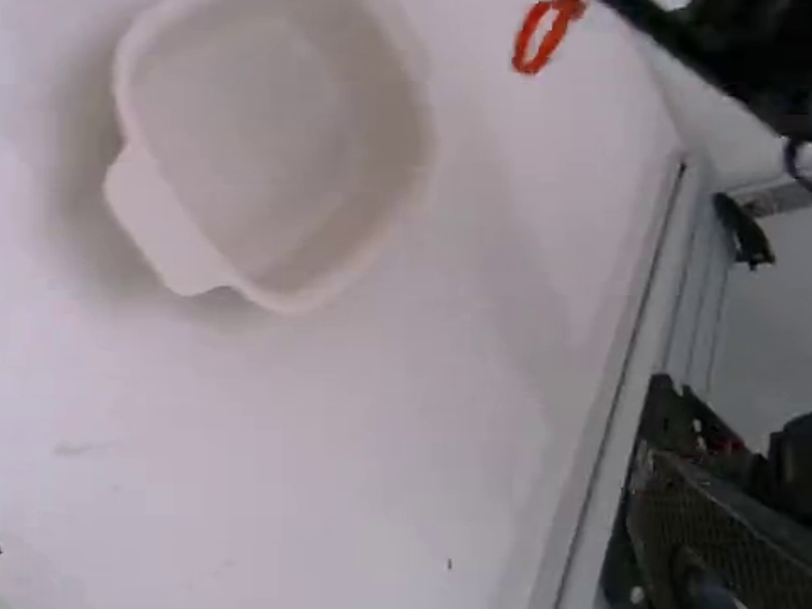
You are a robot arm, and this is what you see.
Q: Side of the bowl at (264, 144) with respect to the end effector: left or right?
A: Left, no doubt.
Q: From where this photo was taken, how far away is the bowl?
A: 34.2 centimeters or so.
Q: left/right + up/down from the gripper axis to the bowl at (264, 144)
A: Move 2.4 centimeters to the left and 2.7 centimeters down.
